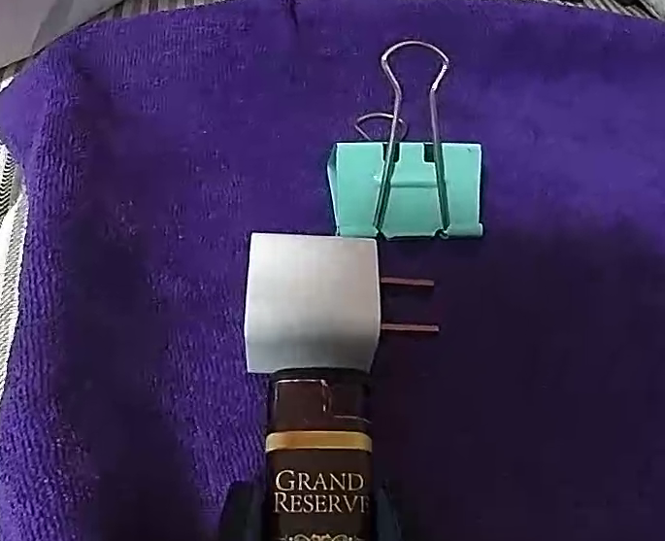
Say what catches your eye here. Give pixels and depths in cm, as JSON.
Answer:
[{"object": "white plug", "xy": [314, 301], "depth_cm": 12.4}, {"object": "purple towel", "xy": [619, 377], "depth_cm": 14.9}, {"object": "brown lighter", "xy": [320, 532], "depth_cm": 11.0}, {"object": "teal clip", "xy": [411, 187], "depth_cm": 16.1}]

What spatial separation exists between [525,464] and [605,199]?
0.100m

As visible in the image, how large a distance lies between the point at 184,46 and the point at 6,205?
0.076 m

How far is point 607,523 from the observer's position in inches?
4.94

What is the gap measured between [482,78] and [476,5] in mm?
27

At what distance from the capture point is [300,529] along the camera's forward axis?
0.360ft

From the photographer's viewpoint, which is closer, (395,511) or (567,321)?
(395,511)

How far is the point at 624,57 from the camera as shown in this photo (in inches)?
8.20

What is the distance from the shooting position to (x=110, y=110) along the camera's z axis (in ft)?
0.523

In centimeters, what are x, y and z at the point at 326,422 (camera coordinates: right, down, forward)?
(-0.1, 3.2, 12.4)

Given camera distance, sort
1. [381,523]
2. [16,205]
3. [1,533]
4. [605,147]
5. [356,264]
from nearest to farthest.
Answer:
[1,533] < [381,523] < [356,264] < [16,205] < [605,147]

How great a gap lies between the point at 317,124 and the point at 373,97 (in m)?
0.023

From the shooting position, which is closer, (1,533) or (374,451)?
(1,533)

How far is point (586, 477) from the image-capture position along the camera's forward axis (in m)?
0.132

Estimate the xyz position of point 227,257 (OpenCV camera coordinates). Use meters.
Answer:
(-0.028, -0.004, 0.157)

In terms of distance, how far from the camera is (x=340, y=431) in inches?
4.84

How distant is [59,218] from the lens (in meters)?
0.127

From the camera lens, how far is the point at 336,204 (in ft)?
0.527
